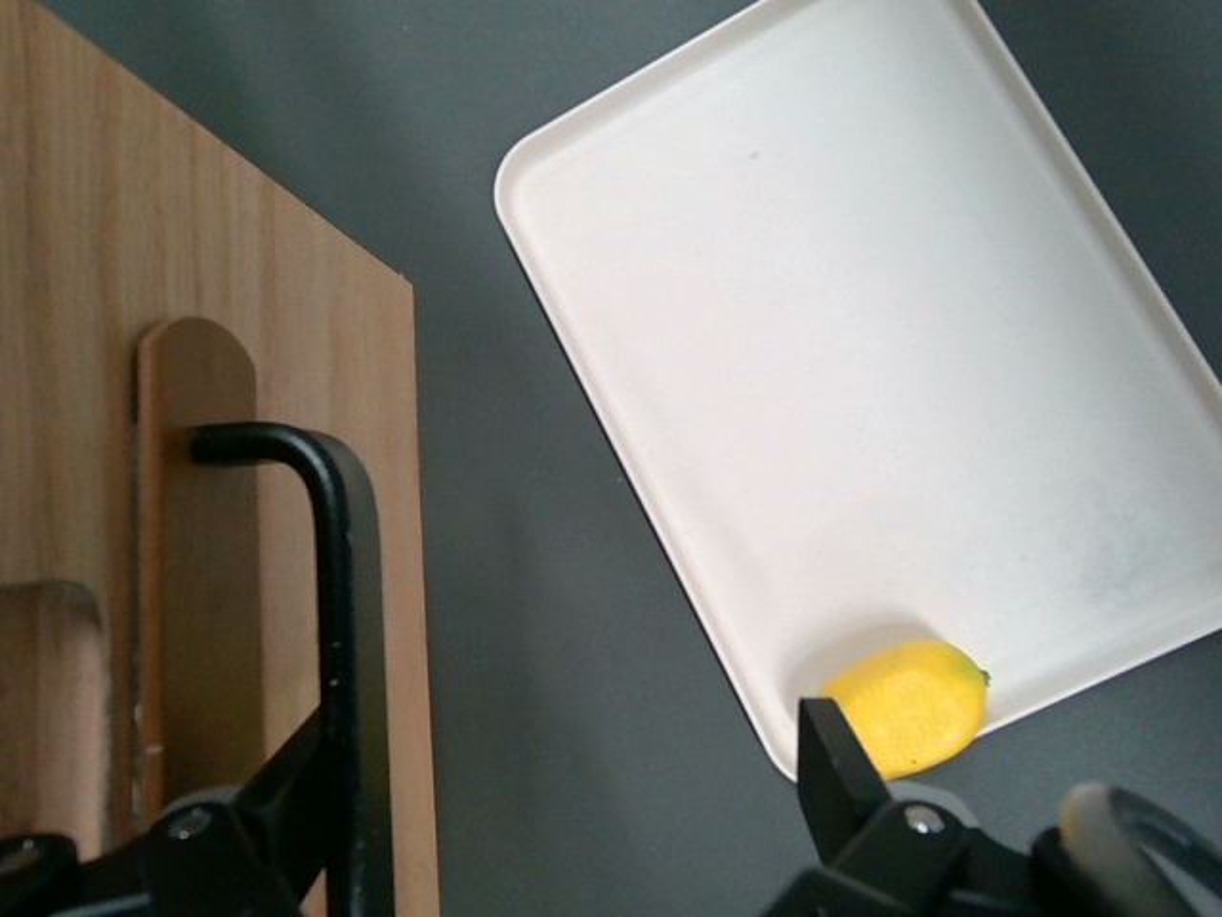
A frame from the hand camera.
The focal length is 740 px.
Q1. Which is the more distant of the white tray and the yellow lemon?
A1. It would be the white tray.

